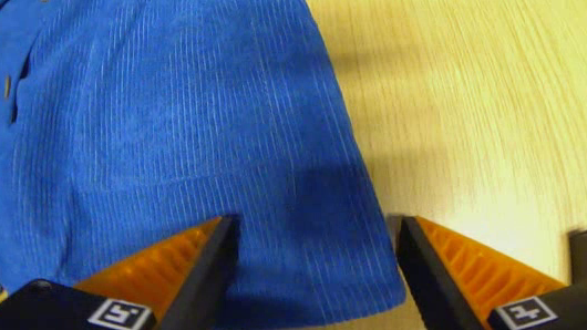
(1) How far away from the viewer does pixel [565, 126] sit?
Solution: 6.2 in
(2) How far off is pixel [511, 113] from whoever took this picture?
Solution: 6.5 in
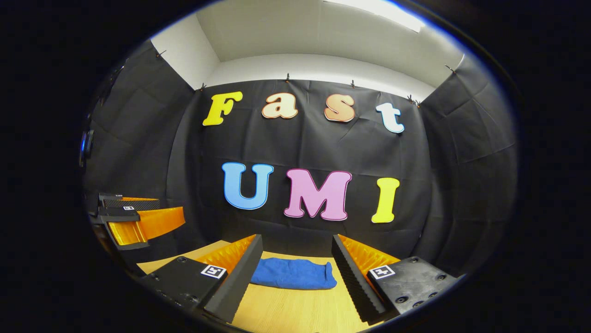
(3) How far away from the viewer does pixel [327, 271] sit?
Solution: 23.2 in
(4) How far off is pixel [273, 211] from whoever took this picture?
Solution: 31.7 in
